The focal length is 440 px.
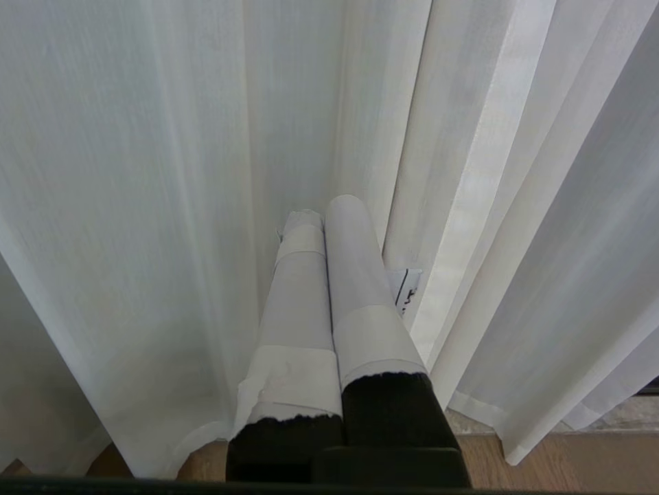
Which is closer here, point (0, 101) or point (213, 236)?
point (0, 101)

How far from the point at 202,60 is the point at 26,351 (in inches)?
19.90

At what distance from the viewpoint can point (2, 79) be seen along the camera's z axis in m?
0.328

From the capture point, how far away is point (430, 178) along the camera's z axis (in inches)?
14.98

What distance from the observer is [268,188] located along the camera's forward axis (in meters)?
0.467

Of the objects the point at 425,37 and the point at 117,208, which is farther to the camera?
the point at 117,208

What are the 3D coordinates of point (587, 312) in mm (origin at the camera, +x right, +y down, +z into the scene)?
(379, 96, 687)

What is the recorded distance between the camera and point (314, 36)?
0.350m

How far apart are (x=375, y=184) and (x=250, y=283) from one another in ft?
0.799

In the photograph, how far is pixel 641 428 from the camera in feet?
3.242

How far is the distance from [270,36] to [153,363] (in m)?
0.521

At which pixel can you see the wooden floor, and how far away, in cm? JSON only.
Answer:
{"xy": [601, 460], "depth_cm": 93.8}

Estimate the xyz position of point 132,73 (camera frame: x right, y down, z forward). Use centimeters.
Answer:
(-17.1, -15.0, 36.8)

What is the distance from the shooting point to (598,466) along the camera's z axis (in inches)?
36.57

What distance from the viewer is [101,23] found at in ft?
1.103

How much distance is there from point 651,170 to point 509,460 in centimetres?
63.6

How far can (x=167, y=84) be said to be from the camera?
379 mm

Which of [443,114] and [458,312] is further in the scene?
[458,312]
